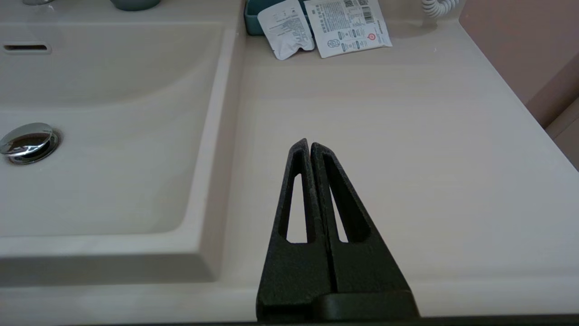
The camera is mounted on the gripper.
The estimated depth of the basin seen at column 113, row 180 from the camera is 0.363 m.
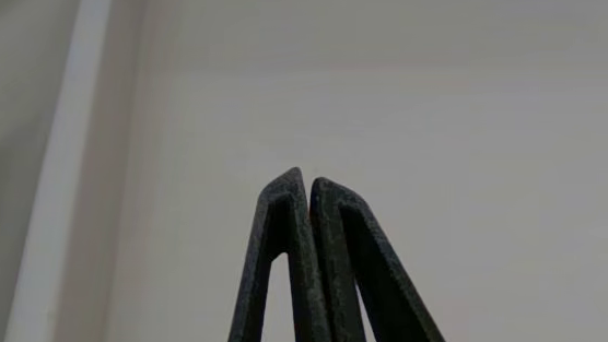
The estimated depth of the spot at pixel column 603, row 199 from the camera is 0.339 m.
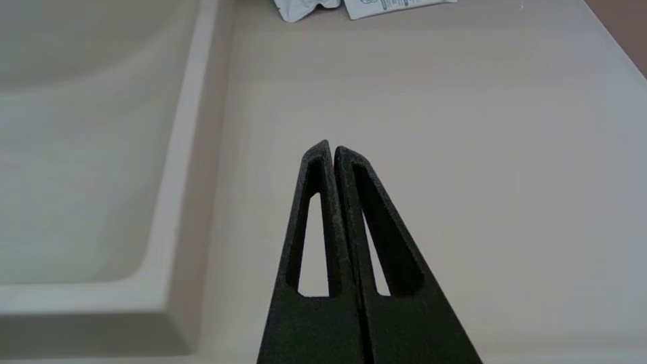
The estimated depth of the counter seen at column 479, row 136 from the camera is 0.352 m.
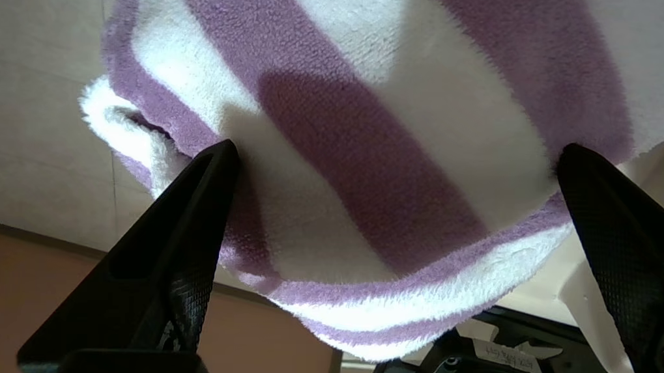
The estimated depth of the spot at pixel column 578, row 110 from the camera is 0.106 m.
